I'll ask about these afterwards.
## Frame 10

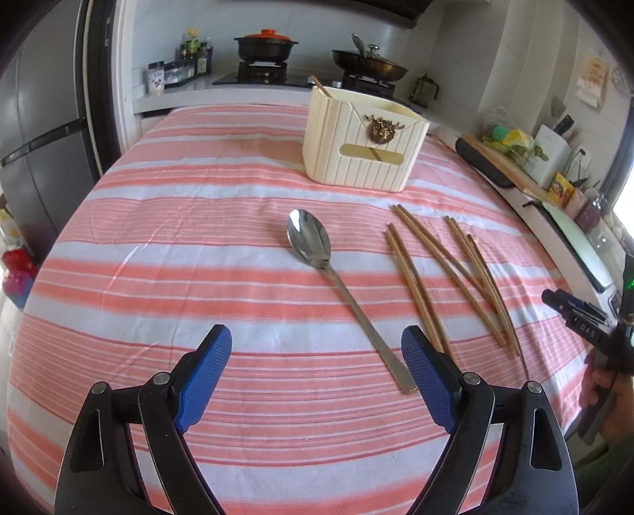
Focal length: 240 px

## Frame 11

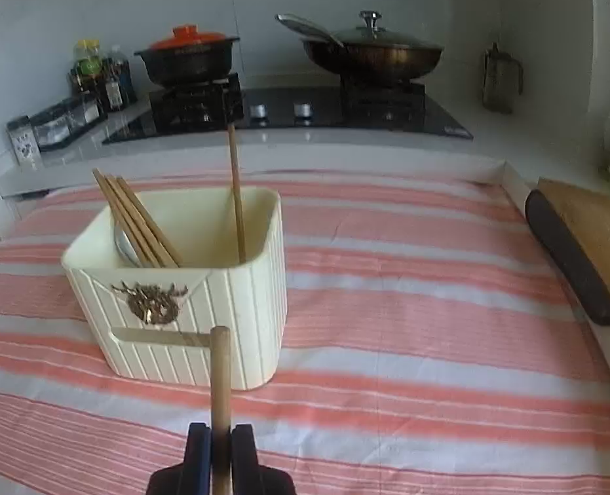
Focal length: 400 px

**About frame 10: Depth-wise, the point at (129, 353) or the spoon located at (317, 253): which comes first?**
Looks like the point at (129, 353).

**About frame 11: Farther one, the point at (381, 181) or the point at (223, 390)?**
the point at (381, 181)

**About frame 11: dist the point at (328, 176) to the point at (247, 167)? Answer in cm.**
Roughly 13.7 cm.

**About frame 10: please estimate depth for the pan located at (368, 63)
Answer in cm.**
Close to 65.3 cm.

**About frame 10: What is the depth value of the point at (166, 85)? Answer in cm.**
Close to 54.6 cm.

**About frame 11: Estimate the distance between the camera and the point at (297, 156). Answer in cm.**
Roughly 67.1 cm.

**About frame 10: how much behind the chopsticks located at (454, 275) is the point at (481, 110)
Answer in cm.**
Roughly 44.2 cm.

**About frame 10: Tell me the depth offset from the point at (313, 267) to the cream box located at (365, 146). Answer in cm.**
My estimate is 6.6 cm.

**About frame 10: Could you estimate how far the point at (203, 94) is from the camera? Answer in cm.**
That's 52.3 cm.

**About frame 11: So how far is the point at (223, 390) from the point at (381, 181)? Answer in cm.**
Around 57.7 cm, point to point.

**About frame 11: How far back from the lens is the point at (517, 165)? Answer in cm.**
62.7 cm from the camera.

